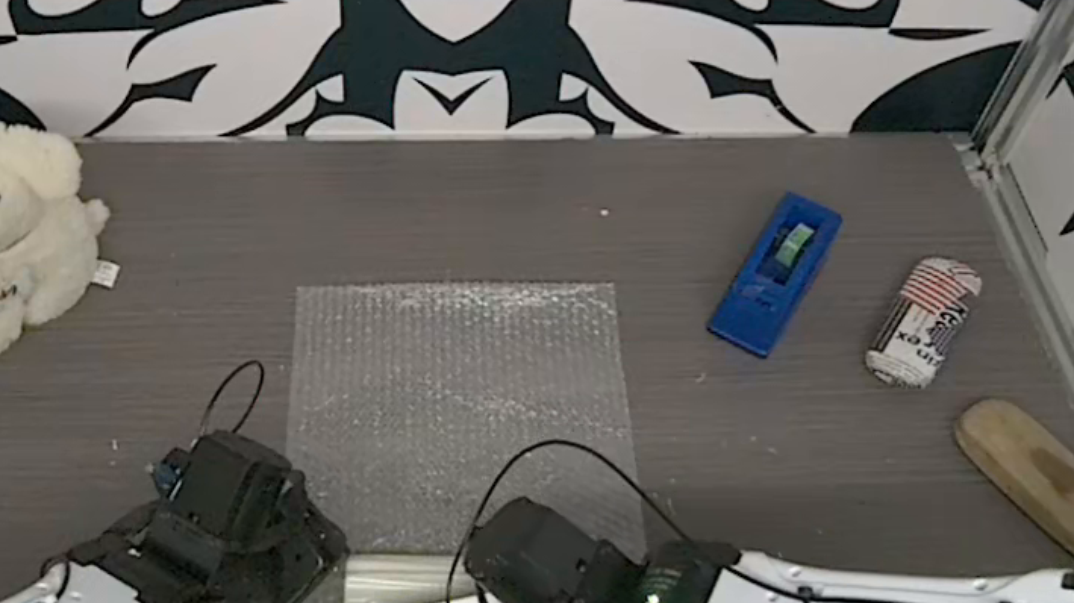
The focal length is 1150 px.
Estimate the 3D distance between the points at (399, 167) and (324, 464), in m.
0.399
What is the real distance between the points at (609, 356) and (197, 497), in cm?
47.8
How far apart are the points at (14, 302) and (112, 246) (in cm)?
12.6
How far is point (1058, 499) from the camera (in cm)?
93.4
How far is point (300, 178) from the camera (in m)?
1.262
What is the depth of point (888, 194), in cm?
122.4
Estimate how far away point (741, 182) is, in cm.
121.9
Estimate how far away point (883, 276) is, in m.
1.103
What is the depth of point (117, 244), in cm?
113.3
